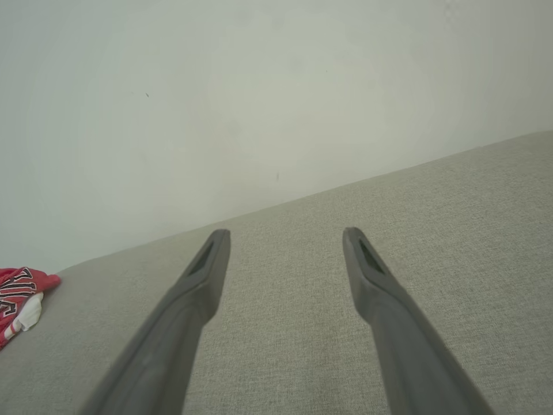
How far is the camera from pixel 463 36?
0.476m

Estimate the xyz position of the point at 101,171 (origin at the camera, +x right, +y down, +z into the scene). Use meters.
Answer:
(-0.406, -0.083, 0.686)

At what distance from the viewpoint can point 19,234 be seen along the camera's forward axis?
31.60 inches

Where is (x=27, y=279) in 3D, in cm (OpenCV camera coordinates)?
(-41.6, 12.0, 47.8)

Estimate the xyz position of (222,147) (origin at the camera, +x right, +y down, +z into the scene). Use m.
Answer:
(-0.113, -0.126, 0.622)

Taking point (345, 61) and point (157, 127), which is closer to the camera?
point (345, 61)

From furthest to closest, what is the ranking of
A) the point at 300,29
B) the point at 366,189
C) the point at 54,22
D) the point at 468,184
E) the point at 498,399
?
the point at 54,22 → the point at 300,29 → the point at 366,189 → the point at 468,184 → the point at 498,399

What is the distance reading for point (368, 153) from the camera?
0.581m

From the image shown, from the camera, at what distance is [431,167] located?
406 mm

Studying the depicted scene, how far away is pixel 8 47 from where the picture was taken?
23.55 inches

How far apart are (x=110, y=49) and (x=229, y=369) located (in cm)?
62.2

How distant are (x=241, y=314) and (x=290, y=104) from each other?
0.430m

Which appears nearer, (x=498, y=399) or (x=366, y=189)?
(x=498, y=399)

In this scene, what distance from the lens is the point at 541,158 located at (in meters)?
0.324

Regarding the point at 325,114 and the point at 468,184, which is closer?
the point at 468,184

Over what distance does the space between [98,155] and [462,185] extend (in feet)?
2.363

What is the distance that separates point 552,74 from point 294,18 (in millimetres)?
476

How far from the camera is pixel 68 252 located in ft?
2.632

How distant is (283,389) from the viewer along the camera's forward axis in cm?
19.4

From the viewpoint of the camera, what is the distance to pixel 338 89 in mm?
543

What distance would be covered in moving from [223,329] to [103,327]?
0.578 feet

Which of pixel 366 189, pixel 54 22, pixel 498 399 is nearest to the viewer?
pixel 498 399

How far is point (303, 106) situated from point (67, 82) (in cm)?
48.6
